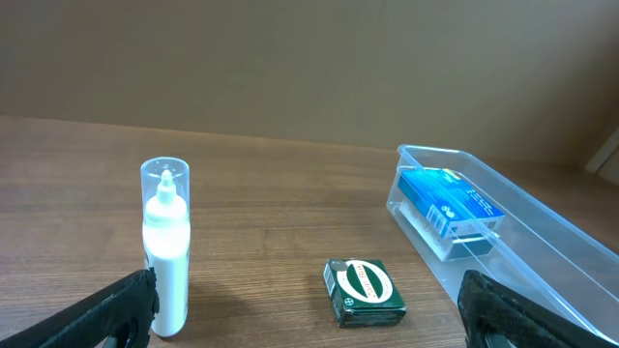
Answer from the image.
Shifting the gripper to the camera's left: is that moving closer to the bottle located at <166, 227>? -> yes
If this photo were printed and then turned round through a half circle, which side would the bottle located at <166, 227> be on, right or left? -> right
